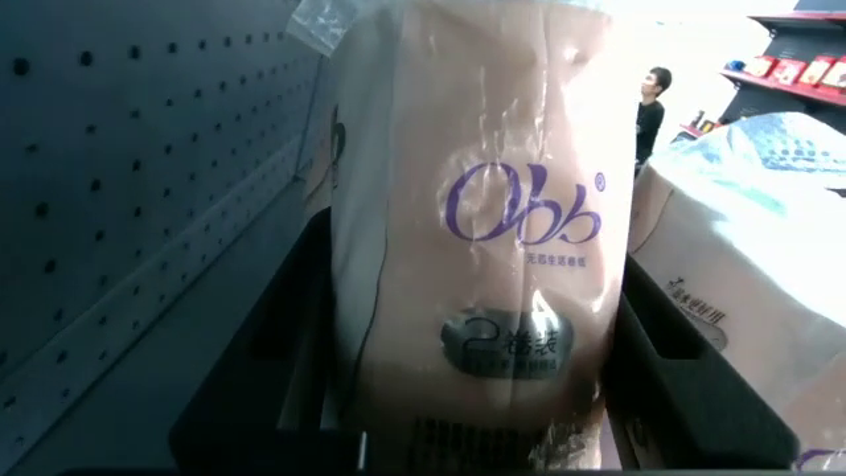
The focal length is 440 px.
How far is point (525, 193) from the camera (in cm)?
8.3
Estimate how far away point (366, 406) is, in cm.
9.0
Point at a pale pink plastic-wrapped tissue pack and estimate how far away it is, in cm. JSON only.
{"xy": [473, 167], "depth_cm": 8.2}
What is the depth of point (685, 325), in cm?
9.0
